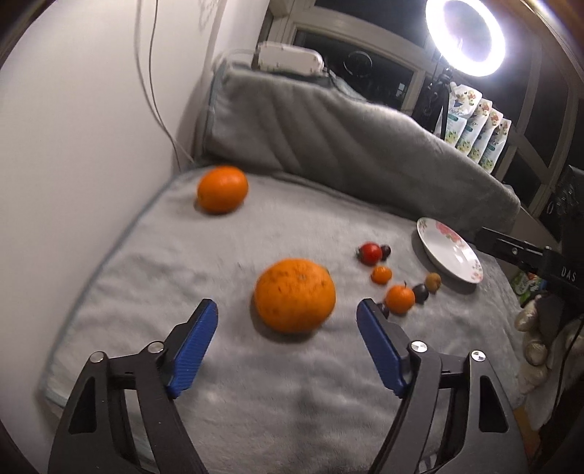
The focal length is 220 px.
Suppose the gripper picks items starting from the bottom of the frame and working up. Which of the large speckled orange seen at (295, 295) or the bigger orange seen at (222, 191) does it pick first?
the large speckled orange
Which statement about distance from the camera is true: the bigger orange seen at (222, 191) is nearer or the large speckled orange seen at (295, 295) is nearer?
the large speckled orange is nearer
